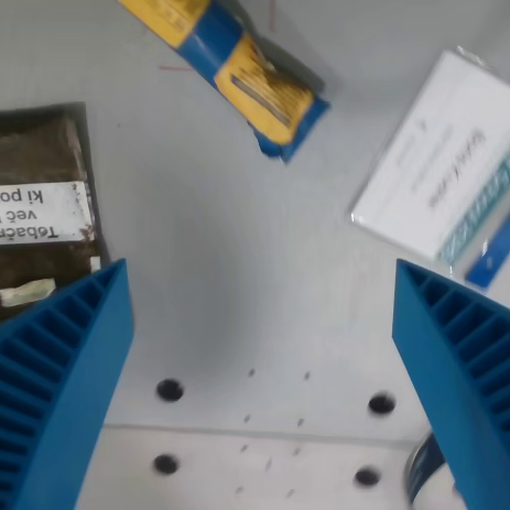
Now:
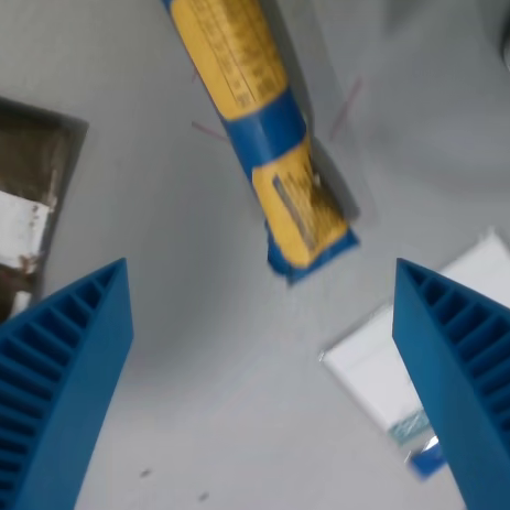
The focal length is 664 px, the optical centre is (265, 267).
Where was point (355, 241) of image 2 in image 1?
[326, 105]
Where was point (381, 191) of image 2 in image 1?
[333, 55]
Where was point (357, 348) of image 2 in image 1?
[374, 199]
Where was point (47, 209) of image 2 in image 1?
[83, 183]
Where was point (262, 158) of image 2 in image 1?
[215, 65]
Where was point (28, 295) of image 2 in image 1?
[97, 259]
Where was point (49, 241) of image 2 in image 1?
[95, 209]
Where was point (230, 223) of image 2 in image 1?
[224, 135]
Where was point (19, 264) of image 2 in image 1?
[82, 236]
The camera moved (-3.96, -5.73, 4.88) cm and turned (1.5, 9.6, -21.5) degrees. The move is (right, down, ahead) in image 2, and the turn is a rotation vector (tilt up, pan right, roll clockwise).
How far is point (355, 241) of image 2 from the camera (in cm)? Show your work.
Same point in image 1: (326, 105)
Lens distortion: small
With the camera's turn undone = (326, 105) rotated by (-1.5, -9.6, 21.5) degrees = (268, 137)
Parallax in y = 137 − 241 = -104 px
Pixels from centre = 137 − 267 = -130 px
Depth = (focal length × move down − pixels from centre × move ahead) / parallax = (664 × (-5.73) − (-130) × 4.88) / (-104) = (-3804.72 − (-634.4)) / (-104) = -3170.32 / (-104) = 30.5 cm
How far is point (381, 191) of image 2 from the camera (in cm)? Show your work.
Same point in image 1: (333, 55)
Lens distortion: small
With the camera's turn undone = (333, 55) rotated by (-1.5, -9.6, 21.5) degrees = (292, 95)
Parallax in y = 95 − 191 = -96 px
Pixels from centre = 95 − 267 = -172 px
Depth = (focal length × move down − pixels from centre × move ahead) / parallax = (664 × (-5.73) − (-172) × 4.88) / (-96) = (-3804.72 − (-839.36)) / (-96) = -2965.36 / (-96) = 30.9 cm
